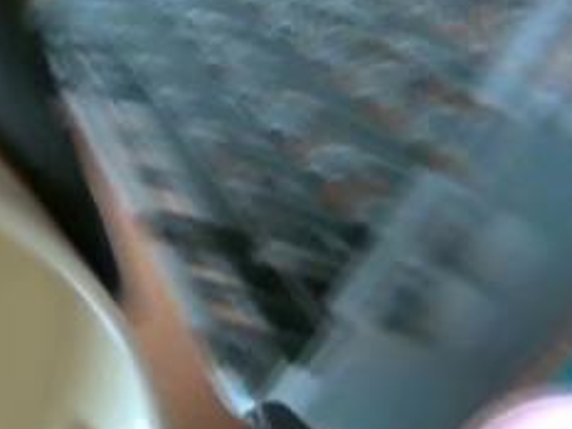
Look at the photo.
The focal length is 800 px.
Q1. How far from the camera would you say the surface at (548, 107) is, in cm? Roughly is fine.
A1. 31

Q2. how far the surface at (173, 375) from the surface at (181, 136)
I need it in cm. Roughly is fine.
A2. 17

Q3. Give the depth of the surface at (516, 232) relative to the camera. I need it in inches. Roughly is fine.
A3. 13

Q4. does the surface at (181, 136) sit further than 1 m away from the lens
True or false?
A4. False

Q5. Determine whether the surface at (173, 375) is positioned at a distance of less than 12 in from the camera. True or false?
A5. False

